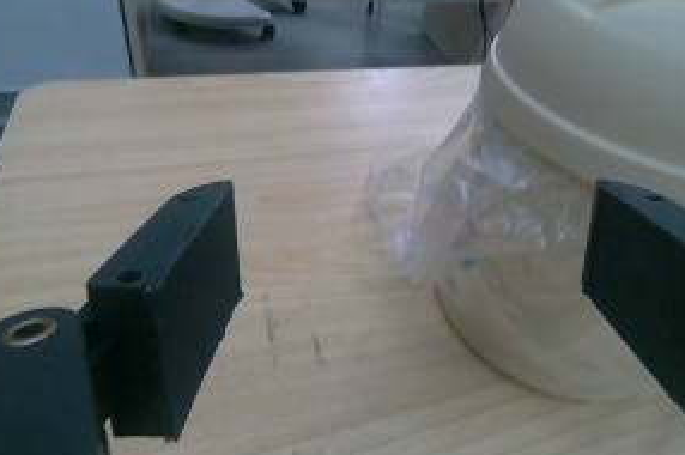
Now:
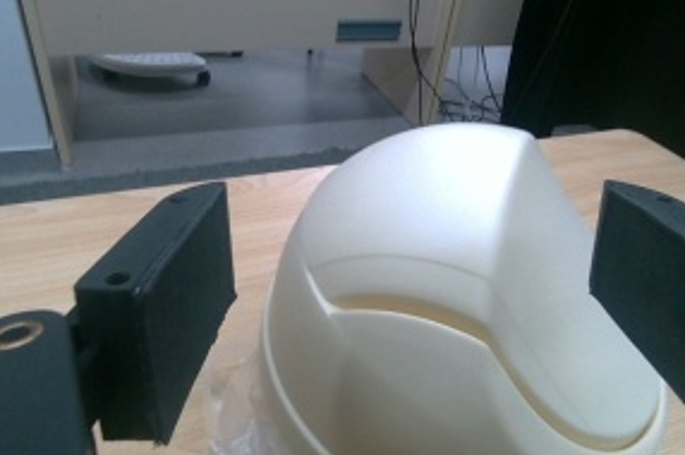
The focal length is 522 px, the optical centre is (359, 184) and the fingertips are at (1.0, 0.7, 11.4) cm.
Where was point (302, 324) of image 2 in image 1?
[554, 41]
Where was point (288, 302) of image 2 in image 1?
[535, 32]
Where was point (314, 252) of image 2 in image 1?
out of view
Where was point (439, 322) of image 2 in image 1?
out of view
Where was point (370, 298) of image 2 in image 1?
out of view
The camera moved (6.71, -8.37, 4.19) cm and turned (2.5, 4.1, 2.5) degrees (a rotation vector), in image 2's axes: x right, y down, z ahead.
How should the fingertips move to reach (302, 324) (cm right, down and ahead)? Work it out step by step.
Same point in image 1: (554, 41)
Lens distortion: small
Without the rotation = (554, 41) rotated by (-2.5, -4.1, -2.5) degrees = (505, 61)
Shift in y = 61 - 324 = -263 px
Pixels from centre = 61 - 184 = -123 px
Depth = (focal length × move down - pixels from centre × move ahead) / shift = (522 × (-8.37) - (-123) × 4.19) / (-263) = (-4369.14 - (-515.37)) / (-263) = -3853.77 / (-263) = 14.7 cm
Right of the camera = (x - centre x) × depth / focal length = (302 - 359) × 14.7 / 522 = -1.6 cm
Down from the camera = (y - centre y) × depth / focal length = (324 - 184) × 14.7 / 522 = 3.9 cm
From the fingertips = (right, down, depth) - fingertips = (-1.6, 3.9, 14.7) - (1.0, 0.7, 11.4) = (-2.6, 3.2, 3.3) cm
Would closing now pinch that exact spot? no
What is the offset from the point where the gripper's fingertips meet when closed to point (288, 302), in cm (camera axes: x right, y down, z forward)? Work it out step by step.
Same point in image 1: (535, 32)
Lens distortion: small
Without the rotation = (535, 32) rotated by (-2.5, -4.1, -2.5) degrees = (486, 53)
Shift in y = 53 - 302 = -249 px
Pixels from centre = 53 - 184 = -131 px
Depth = (focal length × move down - pixels from centre × move ahead) / shift = (522 × (-8.37) - (-131) × 4.19) / (-249) = (-4369.14 - (-548.89)) / (-249) = -3820.25 / (-249) = 15.3 cm
Right of the camera = (x - centre x) × depth / focal length = (288 - 359) × 15.3 / 522 = -2.1 cm
Down from the camera = (y - centre y) × depth / focal length = (302 - 184) × 15.3 / 522 = 3.5 cm
From the fingertips = (right, down, depth) - fingertips = (-2.1, 3.5, 15.3) - (1.0, 0.7, 11.4) = (-3.1, 2.8, 3.9) cm
Would closing now pinch that exact spot? no
